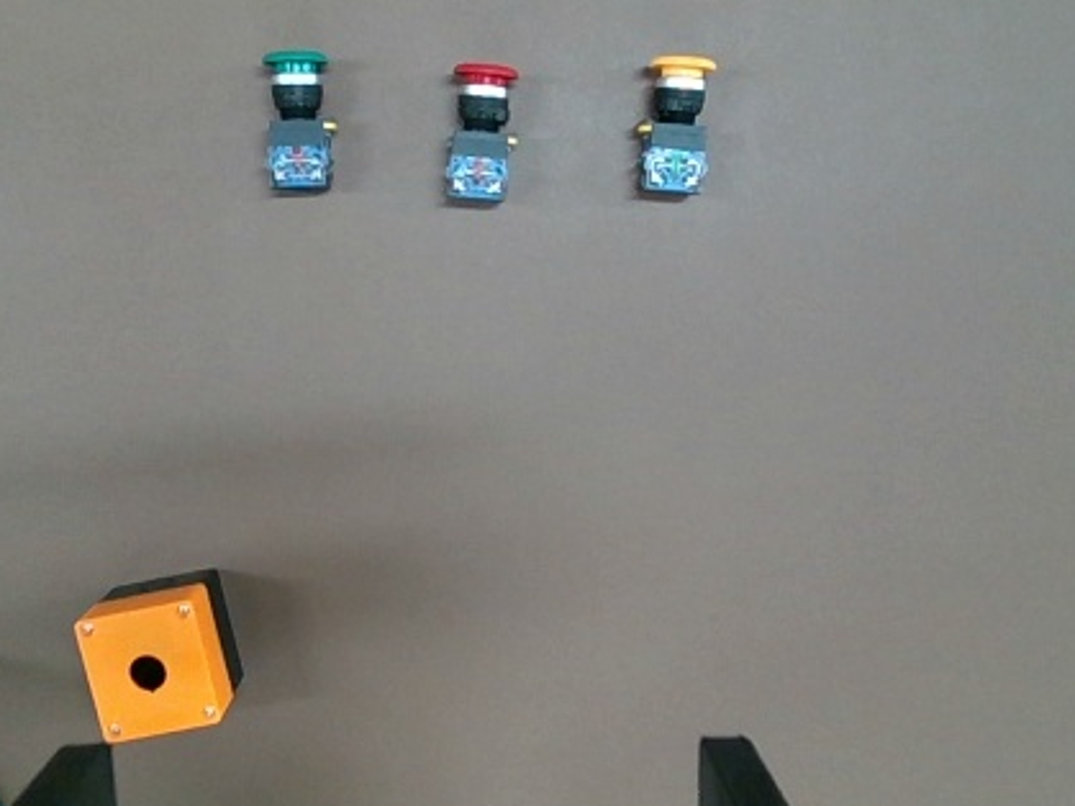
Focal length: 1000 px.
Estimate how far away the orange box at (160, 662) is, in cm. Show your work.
Physical size ~ 9.1 cm
Opposite edges: (141, 584), (178, 731)
Size in pixels = sqrt((178 - 141)**2 + (731 - 584)**2) = 152 px
Depth = focal length * physical size / size in pixels = 1000 * 9.1 / 152 = 59.9 cm
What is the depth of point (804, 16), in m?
0.588
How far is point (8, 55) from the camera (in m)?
0.590
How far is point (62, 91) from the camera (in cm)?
59.4
